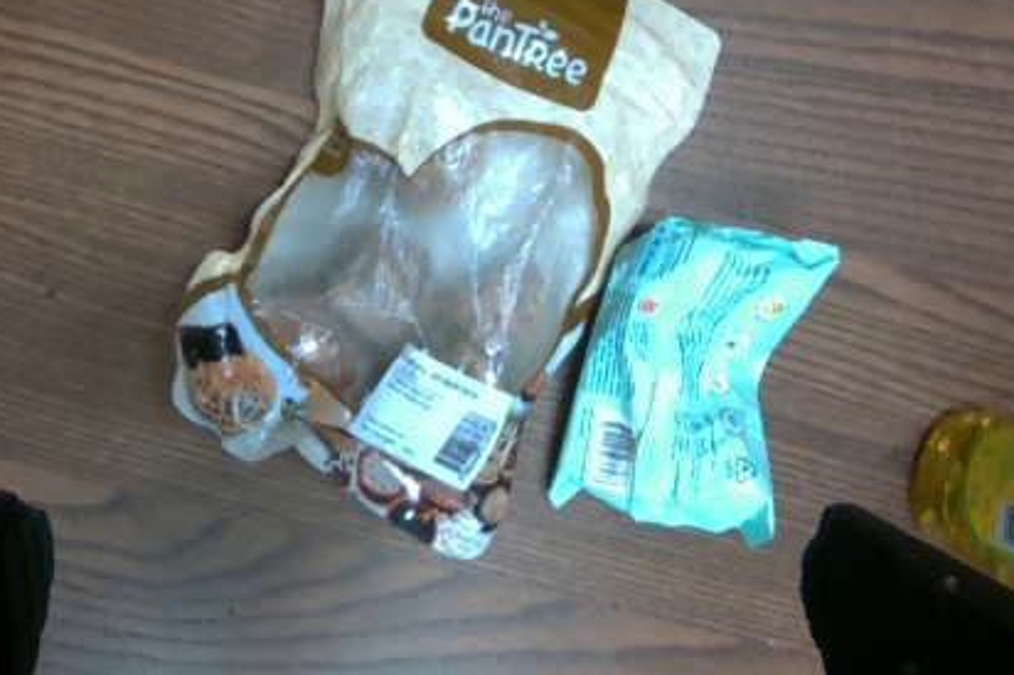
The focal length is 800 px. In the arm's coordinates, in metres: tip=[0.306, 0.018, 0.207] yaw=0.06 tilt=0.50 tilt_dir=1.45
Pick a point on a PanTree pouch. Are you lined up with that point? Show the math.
PanTree pouch: pixel (377, 328)
Going straight down, the gripper lands at: (367, 373)
Error right in the picture ≈ 0.004 m
Error up in the picture ≈ 0.016 m
Picture right, in the arm's axes = (cos(yaw), sin(yaw)) = (cos(0.06), sin(0.06)) = (0.998, 0.060)
Picture up, in the arm's axes = (-sin(yaw), cos(yaw)) = (-0.060, 0.998)
Move = error right · picture right + error up · picture up = 0.004 · (0.998, 0.060) + 0.016 · (-0.060, 0.998) = (0.003, 0.016) m
New position = tip + move = (0.306, 0.018) + (0.003, 0.016) = (0.309, 0.034) m
Distance to move = √(0.003² + 0.016²) = 0.016 m
Lined up (within 0.02 m)? 0.016 < 0.02, so yes
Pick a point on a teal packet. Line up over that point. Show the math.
Teal packet: pixel (717, 286)
Going straight down, the gripper lands at: (367, 373)
Error right in the picture ≈ 0.125 m
Error up in the picture ≈ 0.032 m
Picture right, in the arm's axes = (cos(yaw), sin(yaw)) = (cos(0.06), sin(0.06)) = (0.998, 0.060)
Picture up, in the arm's axes = (-sin(yaw), cos(yaw)) = (-0.060, 0.998)
Move = error right · picture right + error up · picture up = 0.125 · (0.998, 0.060) + 0.032 · (-0.060, 0.998) = (0.123, 0.039) m
New position = tip + move = (0.306, 0.018) + (0.123, 0.039) = (0.429, 0.057) m
Distance to move = √(0.123² + 0.039²) = 0.129 m
Lined up before moving (within 0.02 m)? 0.129 ≥ 0.02, so no
